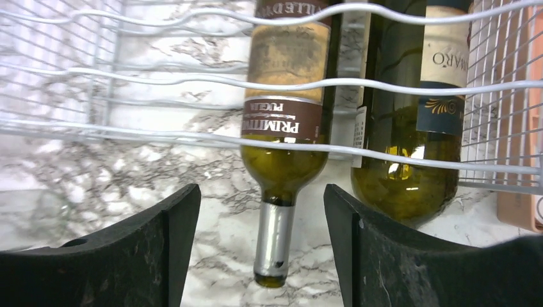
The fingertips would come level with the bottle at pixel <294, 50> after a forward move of 10 centimeters.
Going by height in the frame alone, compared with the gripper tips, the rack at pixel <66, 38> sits higher.
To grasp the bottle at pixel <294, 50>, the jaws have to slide right.
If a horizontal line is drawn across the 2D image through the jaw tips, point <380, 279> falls below it.
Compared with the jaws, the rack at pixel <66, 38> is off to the left.
